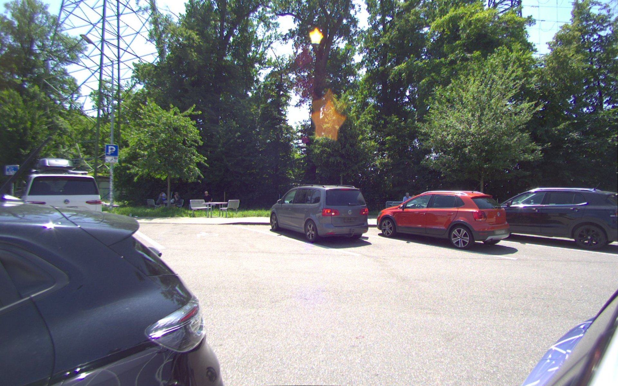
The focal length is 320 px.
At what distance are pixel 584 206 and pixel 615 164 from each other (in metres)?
15.7

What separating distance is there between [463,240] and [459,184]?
53.6 ft

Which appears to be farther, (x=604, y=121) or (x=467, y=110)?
(x=604, y=121)

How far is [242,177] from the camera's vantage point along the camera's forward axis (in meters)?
26.0

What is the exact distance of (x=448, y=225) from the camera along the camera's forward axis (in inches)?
338

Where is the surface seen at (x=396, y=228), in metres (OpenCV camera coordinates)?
(2.87, 1.18, 10.08)

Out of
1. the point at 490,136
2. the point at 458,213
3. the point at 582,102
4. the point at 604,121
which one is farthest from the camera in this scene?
the point at 582,102

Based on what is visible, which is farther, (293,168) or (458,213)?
(293,168)

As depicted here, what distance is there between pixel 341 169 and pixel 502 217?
432 inches

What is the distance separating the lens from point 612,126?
2190 cm

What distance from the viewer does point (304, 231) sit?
958 cm

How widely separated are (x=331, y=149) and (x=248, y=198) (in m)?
13.2

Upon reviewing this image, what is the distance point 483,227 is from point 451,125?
12.4 m

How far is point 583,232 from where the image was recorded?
8586mm

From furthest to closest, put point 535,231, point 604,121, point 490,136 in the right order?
1. point 604,121
2. point 490,136
3. point 535,231

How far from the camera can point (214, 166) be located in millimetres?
28092

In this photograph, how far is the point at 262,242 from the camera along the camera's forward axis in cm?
882

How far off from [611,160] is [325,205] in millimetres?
22337

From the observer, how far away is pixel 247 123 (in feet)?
98.9

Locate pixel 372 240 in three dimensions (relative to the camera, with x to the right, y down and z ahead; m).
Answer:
(1.97, 1.45, 9.34)

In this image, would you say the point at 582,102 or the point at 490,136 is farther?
the point at 582,102

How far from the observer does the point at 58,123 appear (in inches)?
1784

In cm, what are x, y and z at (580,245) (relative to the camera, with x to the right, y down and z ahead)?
(749, 149, 869)
